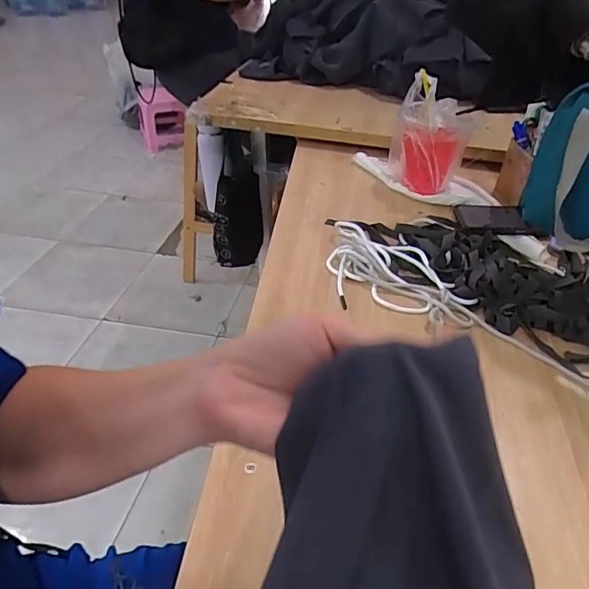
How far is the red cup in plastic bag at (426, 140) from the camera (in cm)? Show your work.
Edges: (436, 79), (394, 178)
Real size ≈ 19.0 cm
Size in pixels = √((436 − 394)² + (178 − 79)²) = 108 px
Focal length ≈ 490 px
Depth = focal length × real size / size in pixels = 490 × 19.0 / 108 = 86.2 cm
